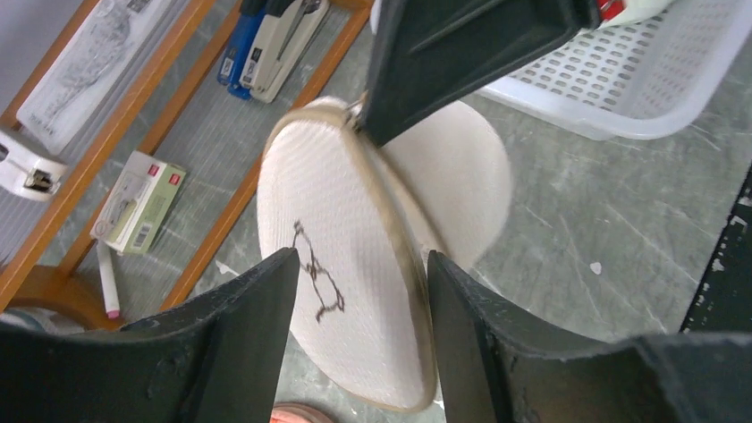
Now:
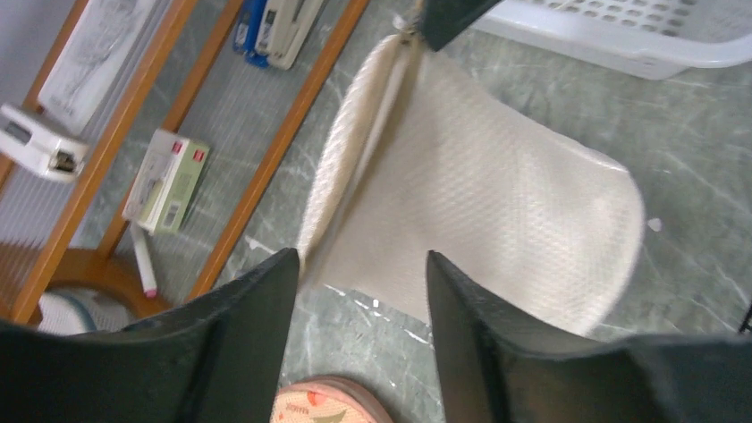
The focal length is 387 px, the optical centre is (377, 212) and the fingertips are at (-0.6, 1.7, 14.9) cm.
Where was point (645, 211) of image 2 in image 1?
[588, 255]
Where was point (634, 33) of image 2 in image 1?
[578, 104]
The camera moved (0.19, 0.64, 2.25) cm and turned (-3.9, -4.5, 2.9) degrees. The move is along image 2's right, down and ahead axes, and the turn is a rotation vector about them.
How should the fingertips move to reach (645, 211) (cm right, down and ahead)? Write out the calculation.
In image 1: (588, 255)
Lens distortion: small, but there's too little parallax to triangulate reliably
Depth ≈ 30.4 cm
Right of the camera ≈ 21.3 cm
Down from the camera ≈ -0.1 cm
From the fingertips = (right, down, depth) - fingertips = (21.3, -0.1, 30.4) - (-0.6, 1.7, 14.9) = (21.9, -1.8, 15.5) cm
Is that point where the fingertips would close? no
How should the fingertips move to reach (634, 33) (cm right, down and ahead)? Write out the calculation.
In image 1: (578, 104)
Lens distortion: small
With the camera's turn undone = (578, 104) rotated by (3.9, 4.5, -2.9) degrees = (617, 58)
Parallax in y = 58 - 33 = 25 px
Pixels from centre = 58 - 212 = -154 px
Depth = (focal length * move down - pixels from centre * move ahead) / parallax = (387 * 0.64 - (-154) * 2.25) / 25 = (247.68 - (-346.5)) / 25 = 594.18 / 25 = 23.8 cm
Right of the camera ≈ 16.0 cm
Down from the camera ≈ -11.2 cm
From the fingertips = (right, down, depth) - fingertips = (16.0, -11.2, 23.8) - (-0.6, 1.7, 14.9) = (16.6, -12.9, 8.9) cm
Is that point where the fingertips would close? no
